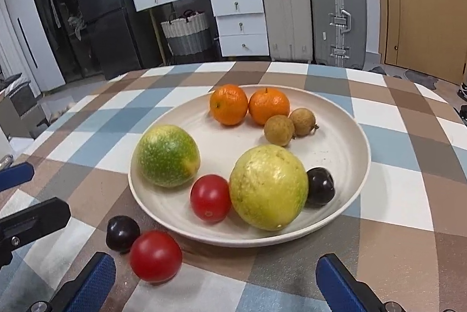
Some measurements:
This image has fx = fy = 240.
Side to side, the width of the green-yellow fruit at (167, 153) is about five centimetres.
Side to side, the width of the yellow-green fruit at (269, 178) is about five centimetres.
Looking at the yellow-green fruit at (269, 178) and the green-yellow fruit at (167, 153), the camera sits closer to the yellow-green fruit.
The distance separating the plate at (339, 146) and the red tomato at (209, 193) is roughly fourteen centimetres.
